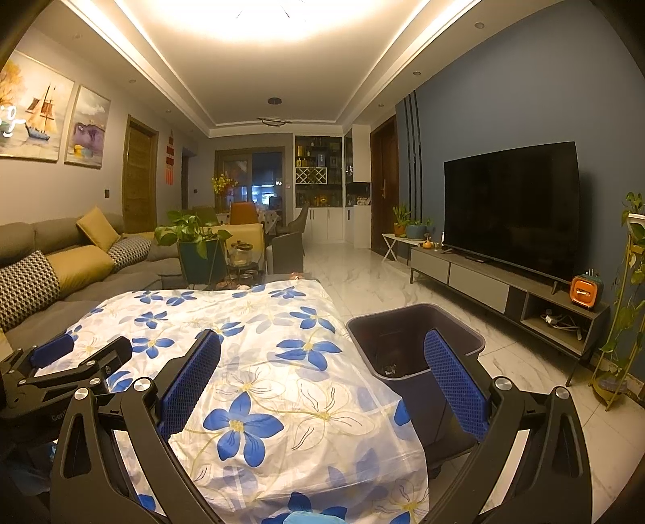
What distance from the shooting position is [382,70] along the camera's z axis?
7.843 ft

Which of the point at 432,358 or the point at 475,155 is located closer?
the point at 432,358

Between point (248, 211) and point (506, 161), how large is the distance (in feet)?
9.702

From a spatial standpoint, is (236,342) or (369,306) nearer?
(236,342)

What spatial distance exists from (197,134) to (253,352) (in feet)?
16.598

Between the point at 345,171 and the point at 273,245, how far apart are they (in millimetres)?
3349

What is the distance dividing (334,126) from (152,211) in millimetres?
3880

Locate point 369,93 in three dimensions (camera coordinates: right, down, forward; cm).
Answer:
(71.7, -255.4, 304.2)

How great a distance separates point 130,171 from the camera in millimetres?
2329

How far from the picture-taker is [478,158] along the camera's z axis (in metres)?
1.621

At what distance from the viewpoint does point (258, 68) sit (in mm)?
2368

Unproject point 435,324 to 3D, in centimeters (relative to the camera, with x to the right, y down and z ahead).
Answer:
(27.4, 14.4, 54.4)

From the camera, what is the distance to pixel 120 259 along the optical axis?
154.8 centimetres

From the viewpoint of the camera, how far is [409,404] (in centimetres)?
34.1

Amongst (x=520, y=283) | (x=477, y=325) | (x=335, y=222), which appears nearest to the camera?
(x=520, y=283)

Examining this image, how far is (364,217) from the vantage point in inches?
184.20

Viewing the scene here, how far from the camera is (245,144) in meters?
4.684

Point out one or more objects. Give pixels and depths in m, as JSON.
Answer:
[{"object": "bin", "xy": [415, 343], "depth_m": 0.573}]
